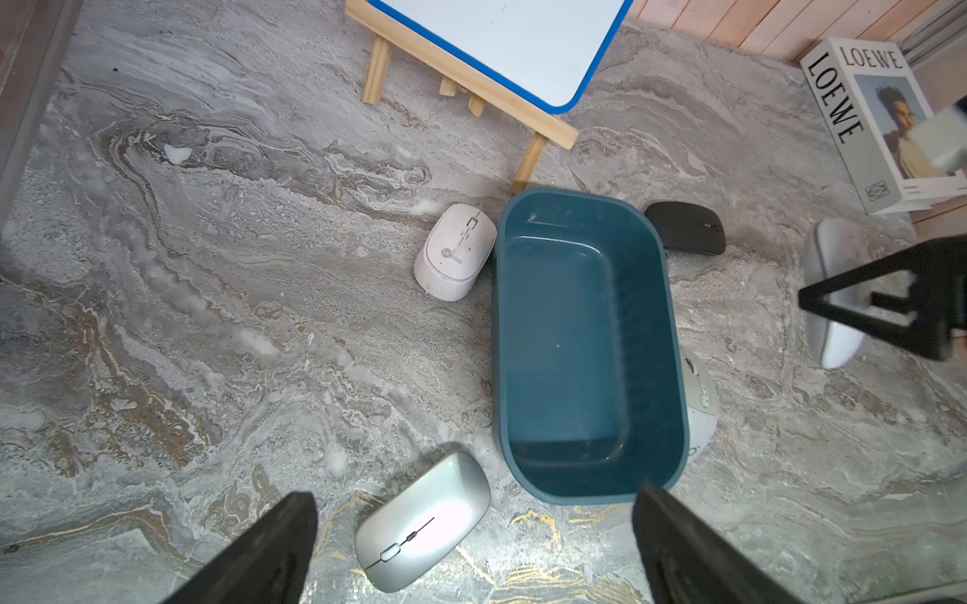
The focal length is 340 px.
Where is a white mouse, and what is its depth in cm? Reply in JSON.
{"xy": [458, 246], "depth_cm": 30.5}
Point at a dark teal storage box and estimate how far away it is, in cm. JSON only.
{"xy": [589, 393], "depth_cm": 32.9}
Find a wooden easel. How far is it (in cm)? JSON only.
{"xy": [394, 34], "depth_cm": 28.2}
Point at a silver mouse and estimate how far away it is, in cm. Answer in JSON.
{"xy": [421, 525], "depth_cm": 25.7}
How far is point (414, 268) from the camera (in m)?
0.320
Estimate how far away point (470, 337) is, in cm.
31.9
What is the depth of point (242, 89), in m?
0.325
